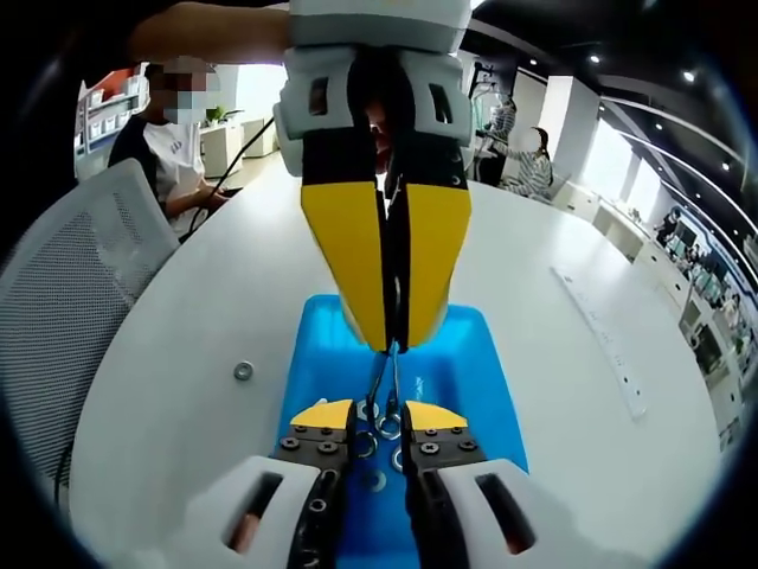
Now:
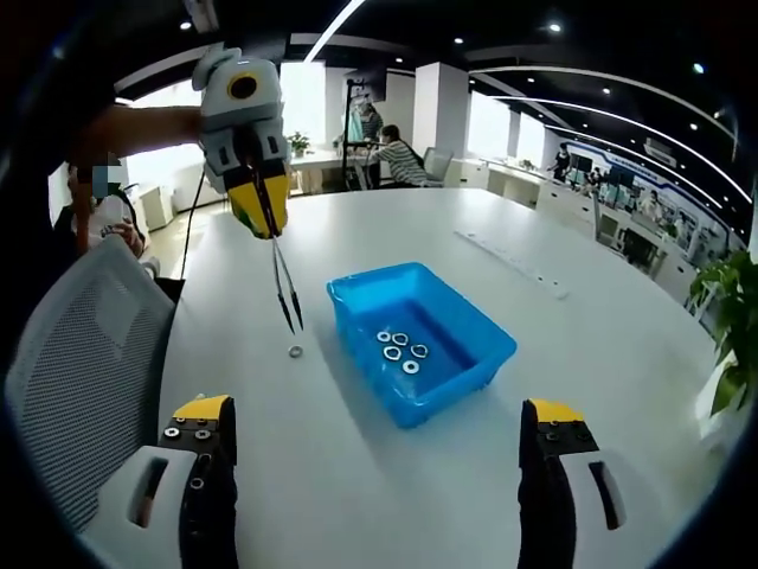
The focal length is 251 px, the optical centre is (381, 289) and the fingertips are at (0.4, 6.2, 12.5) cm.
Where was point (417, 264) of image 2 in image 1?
[477, 313]
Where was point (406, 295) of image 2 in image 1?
[446, 352]
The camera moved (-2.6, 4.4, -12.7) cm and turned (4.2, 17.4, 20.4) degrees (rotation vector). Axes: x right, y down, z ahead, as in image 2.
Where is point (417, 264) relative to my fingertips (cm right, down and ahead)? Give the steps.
Same point in image 1: (477, 313)
Lens distortion: small
Without the rotation = (477, 313) rotated by (-4.2, -17.4, -20.4) degrees = (403, 309)
Shift in y = 309 − 264 = 45 px
Pixels from centre = 309 − 289 = 20 px
Depth = (focal length × move down − pixels from centre × move ahead) / shift = (251 × 4.4 − 20 × (-12.7)) / 45 = (1104.4 − (-254)) / 45 = 1358.4 / 45 = 30.2 cm
Right of the camera = (x − centre x) × depth / focal length = (417 − 381) × 30.2 / 251 = 4.3 cm
Down from the camera = (y − centre y) × depth / focal length = (264 − 289) × 30.2 / 251 = -3.0 cm
From the fingertips = (right, down, depth) − fingertips = (4.3, -3.0, 30.2) − (0.4, 6.2, 12.5) = (3.9, -9.2, 17.7) cm
Would closing now pinch that exact spot? no
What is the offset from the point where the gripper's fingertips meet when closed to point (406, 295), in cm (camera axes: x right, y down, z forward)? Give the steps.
Same point in image 1: (446, 352)
Lens distortion: small
Without the rotation = (446, 352) rotated by (-4.2, -17.4, -20.4) degrees = (391, 356)
Shift in y = 356 − 295 = 61 px
Pixels from centre = 356 − 289 = 67 px
Depth = (focal length × move down − pixels from centre × move ahead) / shift = (251 × 4.4 − 67 × (-12.7)) / 61 = (1104.4 − (-850.9)) / 61 = 1955.3 / 61 = 32.1 cm
Right of the camera = (x − centre x) × depth / focal length = (406 − 381) × 32.1 / 251 = 3.2 cm
Down from the camera = (y − centre y) × depth / focal length = (295 − 289) × 32.1 / 251 = 0.8 cm
From the fingertips = (right, down, depth) − fingertips = (3.2, 0.8, 32.1) − (0.4, 6.2, 12.5) = (2.8, -5.4, 19.6) cm
Would closing now pinch that exact spot? no
